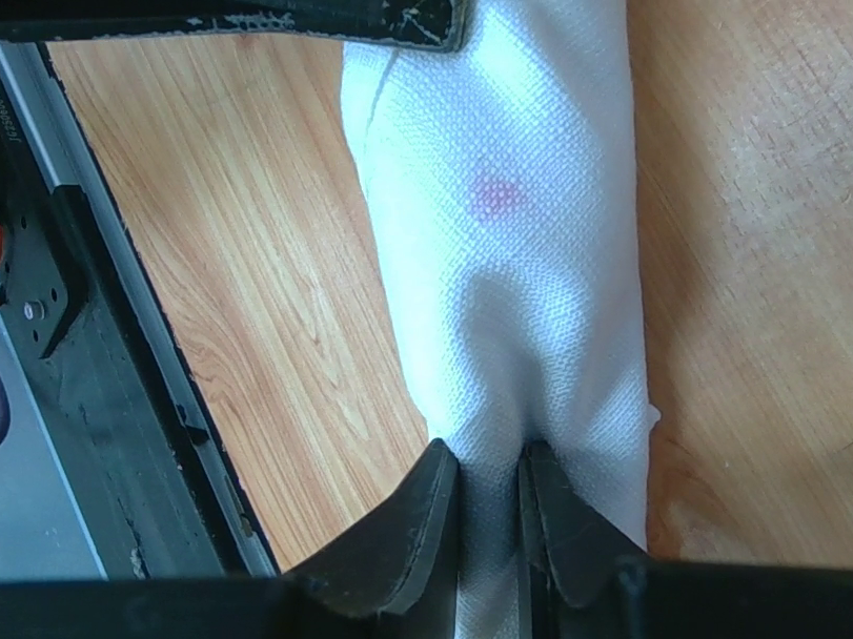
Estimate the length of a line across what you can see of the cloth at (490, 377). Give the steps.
Actual size ~ 4.8 cm
Edge pixels: (407, 385), (643, 365)
Apparent size = sqrt((643 - 407)**2 + (385 - 365)**2) = 237 px
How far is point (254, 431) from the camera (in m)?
0.250
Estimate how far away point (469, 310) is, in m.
0.121
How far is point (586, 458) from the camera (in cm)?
13.4
